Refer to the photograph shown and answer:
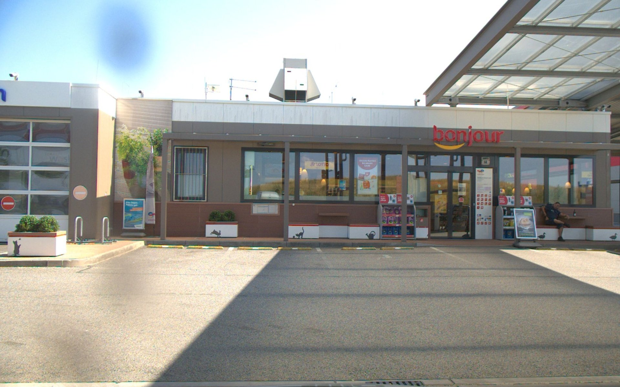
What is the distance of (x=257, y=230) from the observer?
1738 cm

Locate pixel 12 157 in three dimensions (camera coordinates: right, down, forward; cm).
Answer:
(-1192, -123, 2051)

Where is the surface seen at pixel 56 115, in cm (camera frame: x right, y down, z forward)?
(-757, -209, 1530)

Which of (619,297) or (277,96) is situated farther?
(277,96)

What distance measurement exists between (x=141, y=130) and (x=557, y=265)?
12.9m

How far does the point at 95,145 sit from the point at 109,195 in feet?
6.13

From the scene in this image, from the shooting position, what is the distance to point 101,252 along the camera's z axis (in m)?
12.0

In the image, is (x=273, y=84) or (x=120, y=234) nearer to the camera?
(x=120, y=234)

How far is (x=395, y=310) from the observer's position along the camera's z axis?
7355mm

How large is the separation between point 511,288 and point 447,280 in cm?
125

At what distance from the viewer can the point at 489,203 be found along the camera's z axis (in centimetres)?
1812

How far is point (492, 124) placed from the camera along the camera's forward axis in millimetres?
18250

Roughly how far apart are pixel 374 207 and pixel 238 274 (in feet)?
27.6

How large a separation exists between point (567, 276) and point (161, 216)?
12.1 m

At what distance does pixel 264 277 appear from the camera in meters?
9.87

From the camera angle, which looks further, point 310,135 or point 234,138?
point 310,135

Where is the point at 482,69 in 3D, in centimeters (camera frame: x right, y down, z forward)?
(497, -341, 1544)

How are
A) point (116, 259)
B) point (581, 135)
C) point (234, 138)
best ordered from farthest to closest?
point (581, 135) > point (234, 138) > point (116, 259)

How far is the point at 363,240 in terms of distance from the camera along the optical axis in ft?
53.2

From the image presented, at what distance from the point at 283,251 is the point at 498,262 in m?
5.68

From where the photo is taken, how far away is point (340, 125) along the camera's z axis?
17.7 m

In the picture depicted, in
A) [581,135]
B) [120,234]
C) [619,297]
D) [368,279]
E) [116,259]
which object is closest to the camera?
[619,297]

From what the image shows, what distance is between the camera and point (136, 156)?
17093 mm
